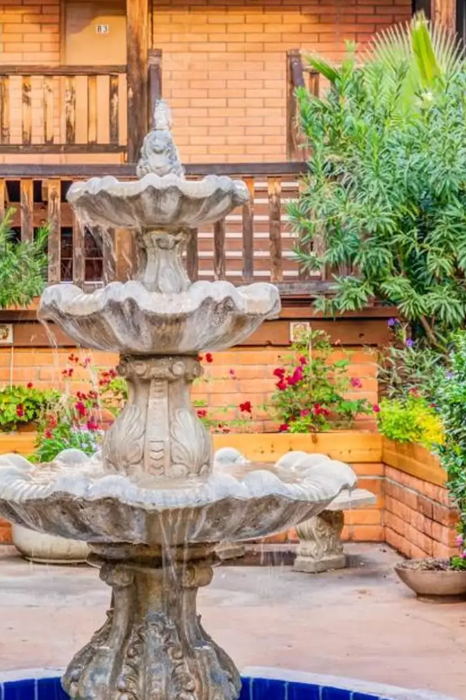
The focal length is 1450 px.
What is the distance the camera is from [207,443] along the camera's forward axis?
14.9ft

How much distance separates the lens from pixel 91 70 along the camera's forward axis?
49.9ft

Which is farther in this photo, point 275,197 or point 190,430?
point 275,197

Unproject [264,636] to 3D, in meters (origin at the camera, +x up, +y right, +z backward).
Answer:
(-1.55, 0.17, -7.77)

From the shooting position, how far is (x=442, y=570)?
29.4 feet

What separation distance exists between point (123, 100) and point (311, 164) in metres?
3.11

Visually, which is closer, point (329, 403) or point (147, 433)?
point (147, 433)

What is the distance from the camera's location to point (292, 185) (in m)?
15.3

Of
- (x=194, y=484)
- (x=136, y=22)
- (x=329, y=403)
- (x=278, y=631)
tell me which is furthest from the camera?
(x=136, y=22)

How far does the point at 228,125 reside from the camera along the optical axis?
1773 centimetres

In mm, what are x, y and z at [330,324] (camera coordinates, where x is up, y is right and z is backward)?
(236, 910, -13747)

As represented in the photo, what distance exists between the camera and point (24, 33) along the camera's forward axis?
1773cm

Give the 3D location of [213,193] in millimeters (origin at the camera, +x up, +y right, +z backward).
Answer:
(455, -58, -4269)

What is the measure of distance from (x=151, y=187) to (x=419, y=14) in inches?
418

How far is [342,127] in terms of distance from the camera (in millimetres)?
13574

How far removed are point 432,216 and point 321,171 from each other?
4.46 feet

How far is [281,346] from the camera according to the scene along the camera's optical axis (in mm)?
13636

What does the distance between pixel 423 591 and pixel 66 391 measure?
4.42 meters

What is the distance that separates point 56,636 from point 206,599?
5.12 ft

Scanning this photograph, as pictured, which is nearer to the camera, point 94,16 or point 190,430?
point 190,430

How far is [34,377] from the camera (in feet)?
44.1

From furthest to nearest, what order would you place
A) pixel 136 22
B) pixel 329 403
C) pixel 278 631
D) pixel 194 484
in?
pixel 136 22 → pixel 329 403 → pixel 278 631 → pixel 194 484

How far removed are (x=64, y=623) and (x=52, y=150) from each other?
26.3 ft
